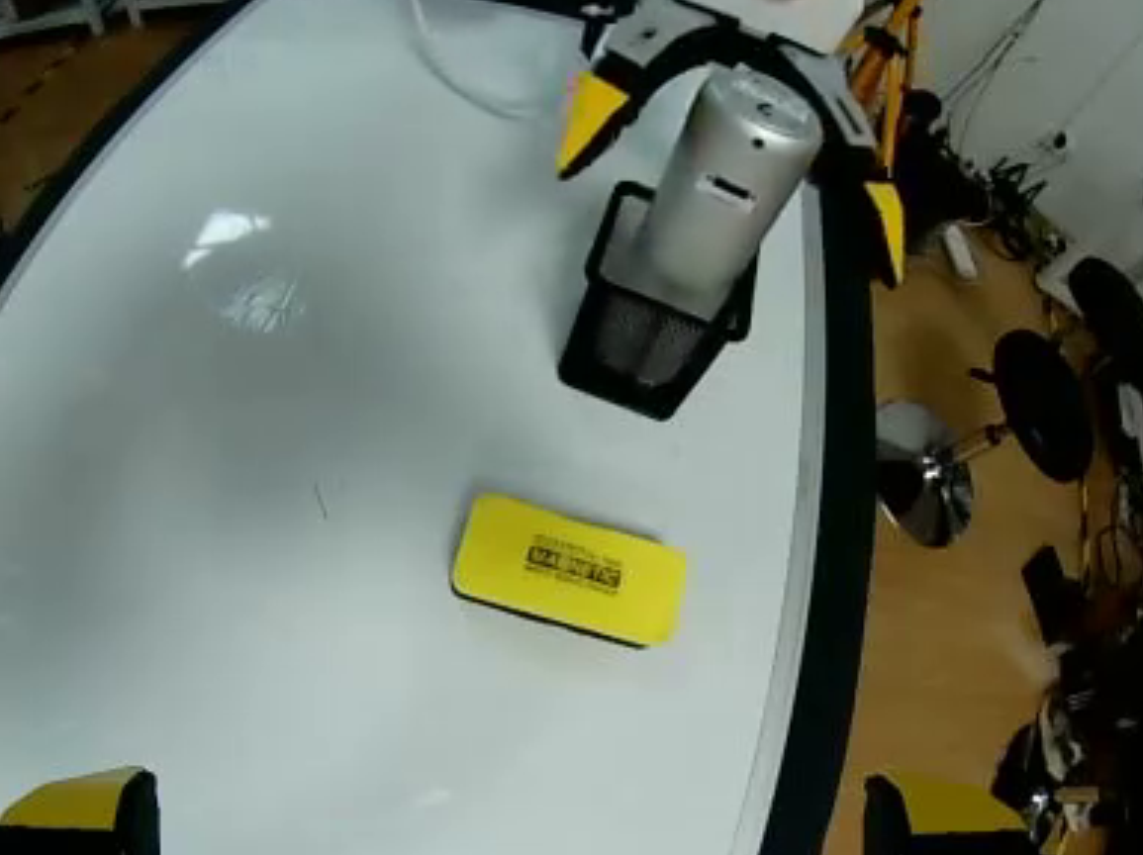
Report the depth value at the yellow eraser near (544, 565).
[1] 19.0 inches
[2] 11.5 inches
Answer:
2
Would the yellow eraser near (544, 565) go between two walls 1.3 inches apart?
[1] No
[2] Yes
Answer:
1
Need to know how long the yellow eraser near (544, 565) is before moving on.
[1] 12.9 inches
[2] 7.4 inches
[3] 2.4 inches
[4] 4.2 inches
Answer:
4
